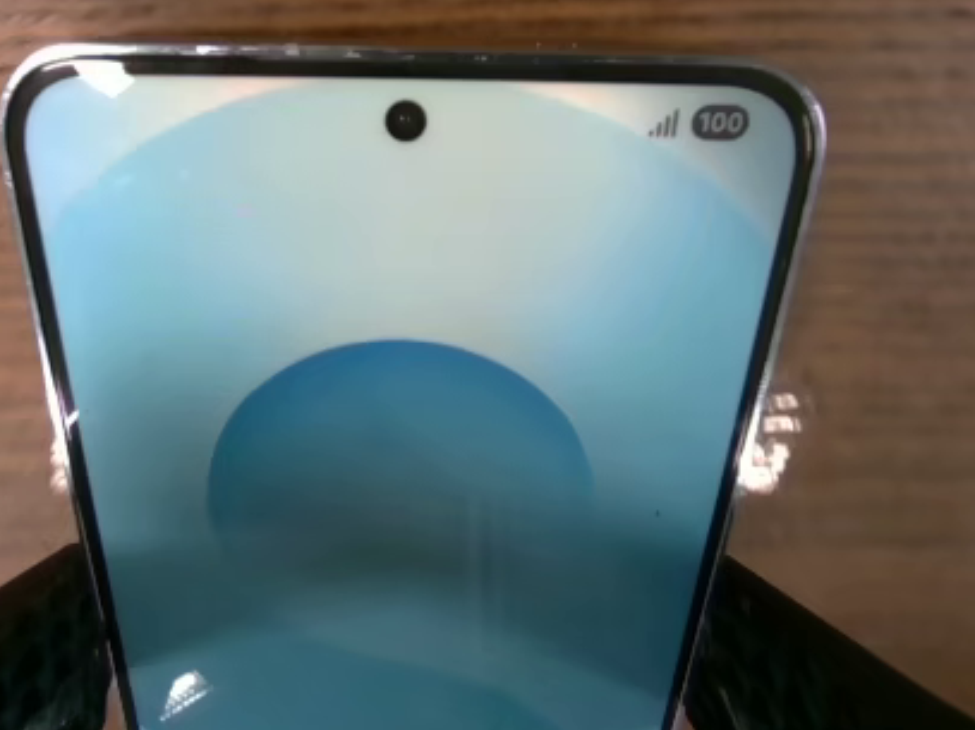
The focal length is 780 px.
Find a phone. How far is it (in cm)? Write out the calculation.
Location: (413, 266)
Opposite edges: (51, 394), (755, 394)
Span in the image = 755 − 51 = 704 px
Actual span ≈ 7.2 cm
Depth = focal length × actual span ÷ span in the image = 780 × 7.2 ÷ 704 = 8.0 cm
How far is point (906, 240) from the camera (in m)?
0.086
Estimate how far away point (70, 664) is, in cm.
8.5
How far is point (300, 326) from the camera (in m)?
0.076
